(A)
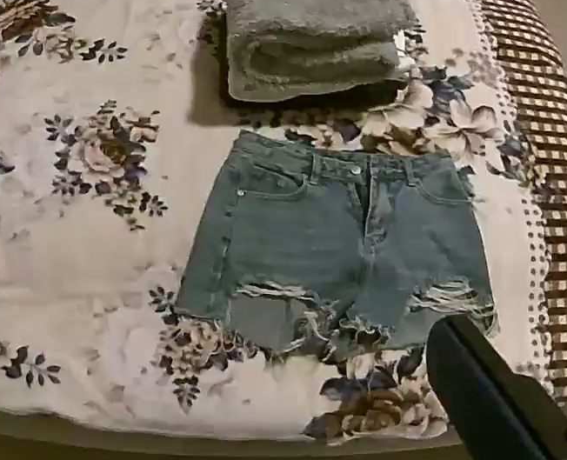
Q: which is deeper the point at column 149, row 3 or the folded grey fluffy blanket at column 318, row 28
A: the point at column 149, row 3
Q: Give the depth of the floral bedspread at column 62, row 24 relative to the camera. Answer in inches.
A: 39.5 inches
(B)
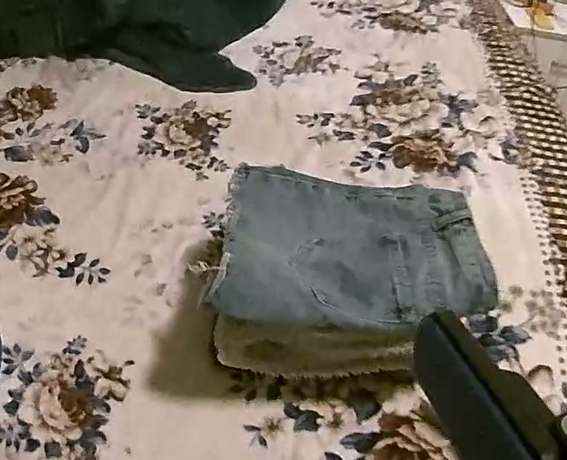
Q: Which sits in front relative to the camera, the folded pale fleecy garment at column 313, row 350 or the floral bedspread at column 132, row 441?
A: the folded pale fleecy garment
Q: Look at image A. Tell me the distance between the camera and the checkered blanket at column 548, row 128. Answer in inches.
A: 38.1 inches
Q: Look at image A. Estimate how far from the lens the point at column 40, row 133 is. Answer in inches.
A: 34.9 inches
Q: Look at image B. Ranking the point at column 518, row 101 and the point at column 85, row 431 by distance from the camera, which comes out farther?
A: the point at column 518, row 101
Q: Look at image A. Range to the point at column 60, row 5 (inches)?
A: 40.4 inches
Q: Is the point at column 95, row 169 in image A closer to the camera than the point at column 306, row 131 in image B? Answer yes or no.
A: yes
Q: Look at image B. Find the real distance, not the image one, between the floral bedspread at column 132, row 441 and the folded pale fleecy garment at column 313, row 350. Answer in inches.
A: 11.9 inches
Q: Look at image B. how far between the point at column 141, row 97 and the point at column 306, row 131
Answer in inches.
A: 15.1 inches
